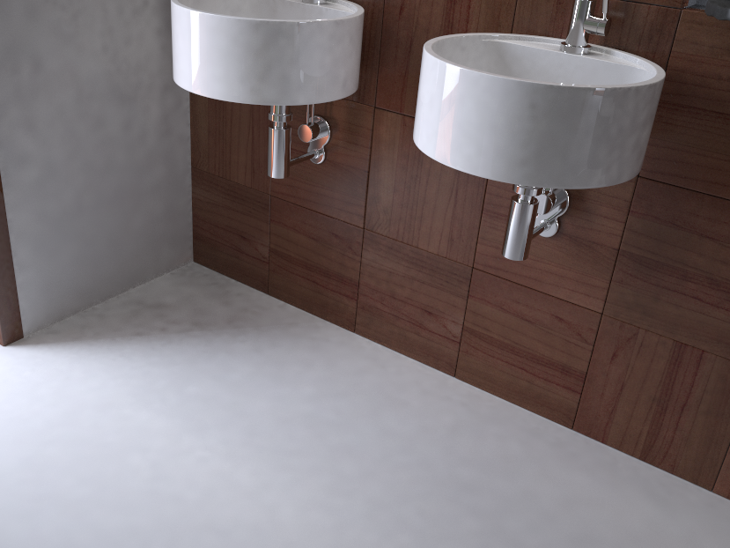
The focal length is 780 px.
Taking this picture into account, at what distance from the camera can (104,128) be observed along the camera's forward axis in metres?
2.00

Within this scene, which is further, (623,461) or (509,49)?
(623,461)

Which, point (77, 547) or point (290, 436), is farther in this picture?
point (290, 436)

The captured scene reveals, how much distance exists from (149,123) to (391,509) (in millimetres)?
1225

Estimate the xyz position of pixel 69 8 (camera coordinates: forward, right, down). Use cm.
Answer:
(181, -69, -62)

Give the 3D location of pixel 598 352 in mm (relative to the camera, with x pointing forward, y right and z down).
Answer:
(1750, 517, 175)

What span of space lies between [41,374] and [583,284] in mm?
1288

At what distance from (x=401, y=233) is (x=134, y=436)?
794mm

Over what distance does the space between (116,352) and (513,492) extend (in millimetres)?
1035

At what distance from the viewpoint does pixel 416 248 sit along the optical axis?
1938 millimetres

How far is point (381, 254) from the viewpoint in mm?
2009

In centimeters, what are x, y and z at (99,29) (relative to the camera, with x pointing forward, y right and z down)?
(189, -65, -60)

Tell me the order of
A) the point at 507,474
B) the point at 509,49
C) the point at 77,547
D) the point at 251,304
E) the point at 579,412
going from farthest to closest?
the point at 251,304 → the point at 579,412 → the point at 507,474 → the point at 509,49 → the point at 77,547

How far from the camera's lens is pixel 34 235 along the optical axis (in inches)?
76.0

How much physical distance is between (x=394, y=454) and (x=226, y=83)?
869mm

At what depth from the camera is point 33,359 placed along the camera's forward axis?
75.6 inches

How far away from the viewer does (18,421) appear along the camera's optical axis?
5.61 feet

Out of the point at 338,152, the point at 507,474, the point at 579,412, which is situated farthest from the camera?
the point at 338,152

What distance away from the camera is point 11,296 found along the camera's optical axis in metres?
1.93

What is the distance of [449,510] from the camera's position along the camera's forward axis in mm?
1589

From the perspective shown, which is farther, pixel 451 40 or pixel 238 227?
pixel 238 227

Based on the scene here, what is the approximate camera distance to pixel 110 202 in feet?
6.89

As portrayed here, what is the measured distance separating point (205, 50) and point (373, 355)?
35.7 inches
